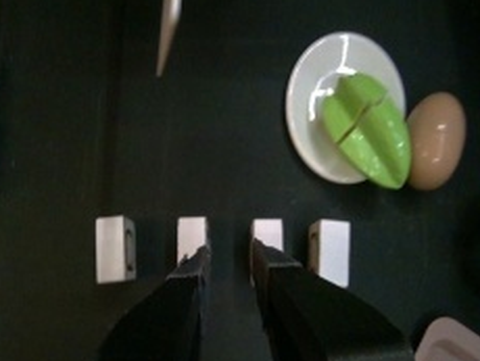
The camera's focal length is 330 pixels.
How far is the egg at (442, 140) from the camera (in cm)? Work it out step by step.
Physical span ≈ 3.7 cm
Edge pixels: (412, 140), (464, 140)
Span in pixels = 464 - 412 = 52 px
Distance from the camera = focal length × physical span / span in pixels = 330 × 3.7 / 52 = 23.5 cm
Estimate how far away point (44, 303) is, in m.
0.26
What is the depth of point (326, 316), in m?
0.09
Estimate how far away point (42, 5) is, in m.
0.29
